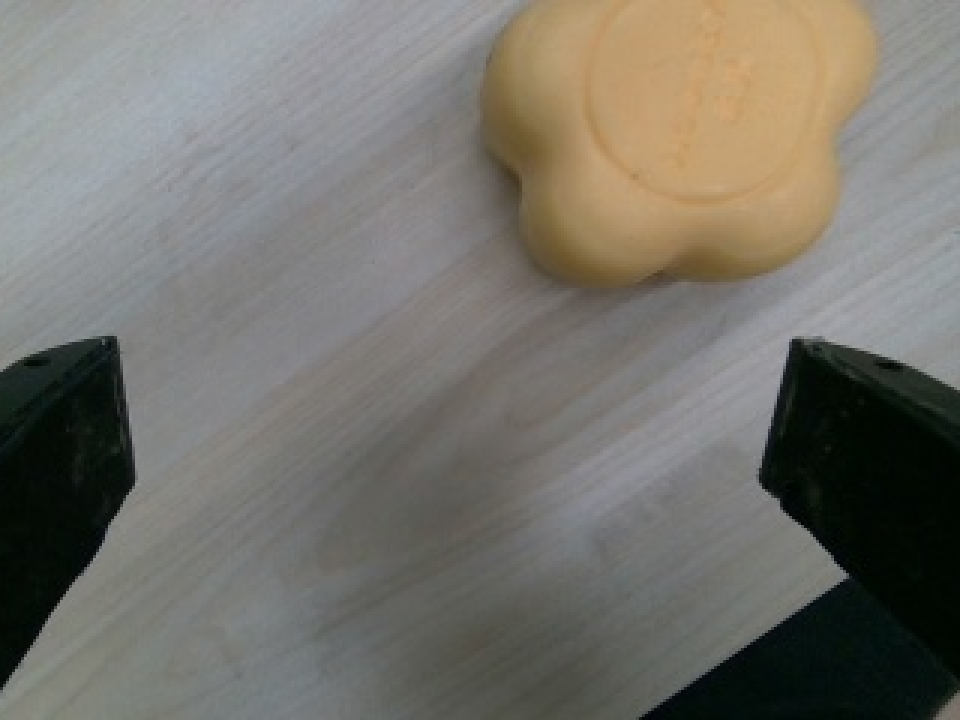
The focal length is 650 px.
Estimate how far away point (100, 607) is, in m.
0.146
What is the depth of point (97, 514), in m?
0.082
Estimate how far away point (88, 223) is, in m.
0.142
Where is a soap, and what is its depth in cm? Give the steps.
Location: (679, 142)
Endpoints: (487, 144), (835, 144)
Size in the image = 835 - 487 = 348 px
Physical size ≈ 5.8 cm
Distance = focal length × physical size / size in the image = 650 × 5.8 / 348 = 10.8 cm
